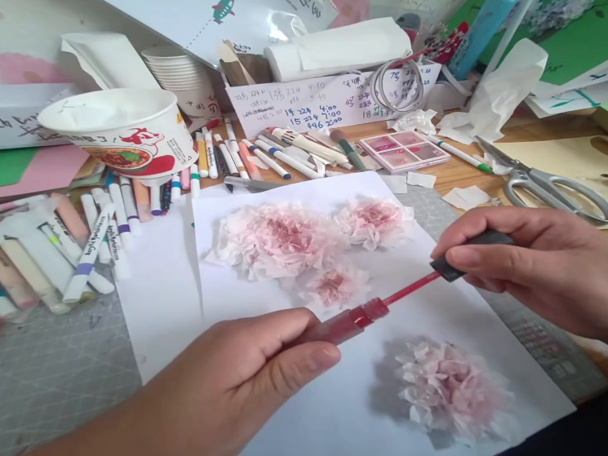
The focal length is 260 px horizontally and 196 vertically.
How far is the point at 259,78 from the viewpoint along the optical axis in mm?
329

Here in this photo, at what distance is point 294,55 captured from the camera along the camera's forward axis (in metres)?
0.278

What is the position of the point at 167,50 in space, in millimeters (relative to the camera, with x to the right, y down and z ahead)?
(-193, -336, 356)

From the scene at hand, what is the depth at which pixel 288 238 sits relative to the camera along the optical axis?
241 millimetres

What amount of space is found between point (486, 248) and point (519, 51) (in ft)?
1.296

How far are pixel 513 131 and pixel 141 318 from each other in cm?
56.1

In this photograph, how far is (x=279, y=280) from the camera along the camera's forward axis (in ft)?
0.762

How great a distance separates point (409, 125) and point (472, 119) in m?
0.111

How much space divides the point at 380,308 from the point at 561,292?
0.082 meters

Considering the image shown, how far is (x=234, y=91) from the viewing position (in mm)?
317

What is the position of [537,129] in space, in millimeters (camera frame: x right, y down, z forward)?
(396, -220, 356)

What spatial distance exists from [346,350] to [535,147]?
16.78 inches

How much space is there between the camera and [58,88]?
0.349 meters

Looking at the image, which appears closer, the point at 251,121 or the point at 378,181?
the point at 378,181

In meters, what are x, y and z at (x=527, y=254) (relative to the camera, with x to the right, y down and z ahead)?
(0.100, 0.016, 0.103)

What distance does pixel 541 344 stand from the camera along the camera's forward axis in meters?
0.177

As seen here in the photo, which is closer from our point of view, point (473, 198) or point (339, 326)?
point (339, 326)

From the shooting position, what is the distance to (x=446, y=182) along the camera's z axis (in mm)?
289

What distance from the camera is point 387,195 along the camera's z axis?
277 millimetres

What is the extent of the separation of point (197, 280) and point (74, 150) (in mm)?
280
